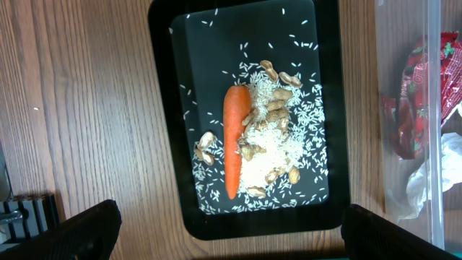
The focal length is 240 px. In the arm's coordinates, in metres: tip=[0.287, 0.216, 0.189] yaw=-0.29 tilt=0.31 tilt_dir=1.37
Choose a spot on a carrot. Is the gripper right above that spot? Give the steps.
Carrot: pixel (238, 100)
Going straight down, the gripper lands at: (235, 139)
Error right in the image ≈ 0.003 m
Error up in the image ≈ 0.044 m
Image right, in the arm's axes = (cos(yaw), sin(yaw)) = (cos(-0.29), sin(-0.29)) = (0.958, -0.286)
Image up, in the arm's axes = (-sin(yaw), cos(yaw)) = (0.286, 0.958)
Move = error right × image right + error up × image up = 0.003 × (0.958, -0.286) + 0.044 × (0.286, 0.958) = (0.015, 0.041) m
Target = tip + move = (0.287, 0.216) + (0.015, 0.041) = (0.302, 0.257) m
Distance to move = √(0.015² + 0.041²) = 0.044 m
Lined up (within 0.02 m)? 0.044 ≥ 0.02, so no
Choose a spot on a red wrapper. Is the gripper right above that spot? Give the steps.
Red wrapper: pixel (408, 118)
Going straight down, the gripper lands at: (235, 139)
Error right in the image ≈ 0.176 m
Error up in the image ≈ 0.029 m
Image right, in the arm's axes = (cos(yaw), sin(yaw)) = (cos(-0.29), sin(-0.29)) = (0.958, -0.286)
Image up, in the arm's axes = (-sin(yaw), cos(yaw)) = (0.286, 0.958)
Move = error right × image right + error up × image up = 0.176 × (0.958, -0.286) + 0.029 × (0.286, 0.958) = (0.177, -0.023) m
Target = tip + move = (0.287, 0.216) + (0.177, -0.023) = (0.464, 0.193) m
Distance to move = √(0.177² + (-0.023)²) = 0.178 m
Lined up (within 0.02 m)? 0.178 ≥ 0.02, so no
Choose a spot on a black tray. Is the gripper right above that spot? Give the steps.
Black tray: pixel (316, 217)
Going straight down, the gripper lands at: (235, 139)
Error right in the image ≈ 0.102 m
Error up in the image ≈ -0.099 m
Image right, in the arm's axes = (cos(yaw), sin(yaw)) = (cos(-0.29), sin(-0.29)) = (0.958, -0.286)
Image up, in the arm's axes = (-sin(yaw), cos(yaw)) = (0.286, 0.958)
Move = error right × image right + error up × image up = 0.102 × (0.958, -0.286) + (-0.099) × (0.286, 0.958) = (0.069, -0.124) m
Target = tip + move = (0.287, 0.216) + (0.069, -0.124) = (0.356, 0.092) m
Distance to move = √(0.069² + (-0.124)²) = 0.142 m
Lined up (within 0.02 m)? 0.142 ≥ 0.02, so no
